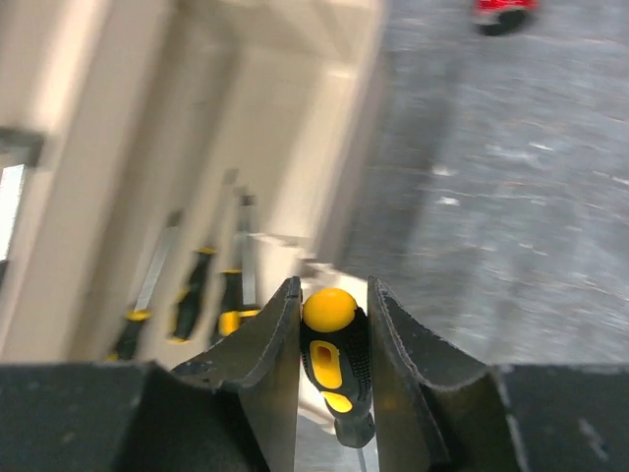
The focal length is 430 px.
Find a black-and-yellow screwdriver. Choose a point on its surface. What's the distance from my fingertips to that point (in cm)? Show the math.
Where the fingertips would meet: pixel (336, 286), depth ≈ 14.9 cm
Black-and-yellow screwdriver: pixel (190, 305), depth ≈ 36.9 cm
Ahead = object depth - fingertip depth = 36.9 - 14.9 = 22.0 cm
Right of the fingertips ≈ -12.9 cm
Down from the fingertips ≈ 4.2 cm
Total distance = √(ahead² + right² + down²) = √(22.0² + (-12.9)² + 4.2²) = 25.8 cm
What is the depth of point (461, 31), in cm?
33.4
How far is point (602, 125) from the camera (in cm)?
30.0
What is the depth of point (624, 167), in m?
0.294
